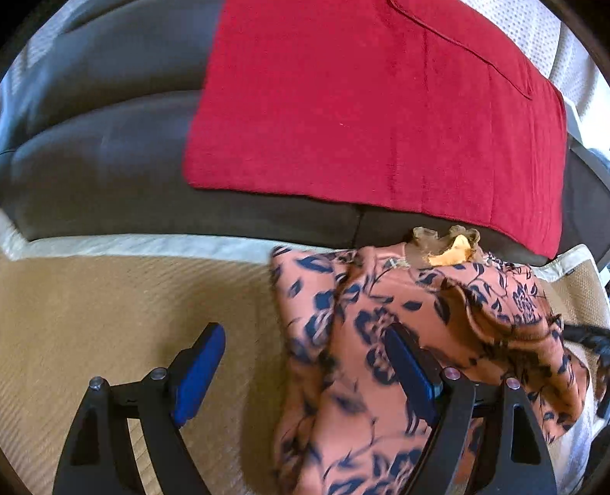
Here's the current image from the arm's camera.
red cloth (x, y):
<381, 105>
